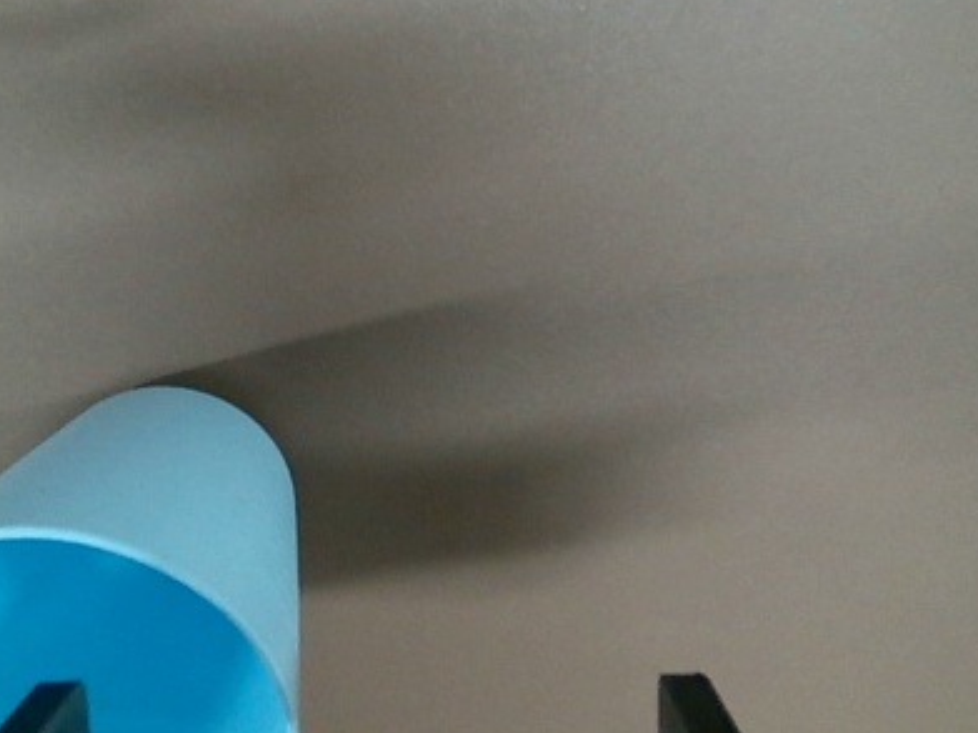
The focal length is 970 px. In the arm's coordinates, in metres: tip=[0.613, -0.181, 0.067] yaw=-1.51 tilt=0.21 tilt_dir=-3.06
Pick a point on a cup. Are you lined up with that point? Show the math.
Cup: pixel (126, 619)
Spot straight below the gripper: (391, 484)
Offset right in the picture ≈ -0.060 m
Offset up in the picture ≈ -0.021 m
Picture right, in the arm's axes = (cos(yaw), sin(yaw)) = (cos(-1.51), sin(-1.51)) = (0.061, -0.998)
Picture up, in the arm's axes = (-sin(yaw), cos(yaw)) = (0.998, 0.061)
Move = offset right × picture right + offset up × picture up = -0.060 × (0.061, -0.998) + (-0.021) × (0.998, 0.061) = (-0.025, 0.059) m
New position = tip + move = (0.613, -0.181) + (-0.025, 0.059) = (0.588, -0.122) m
Distance to move = √((-0.025)² + 0.059²) = 0.064 m
Lined up (within 0.02 m)? 0.064 ≥ 0.02, so no
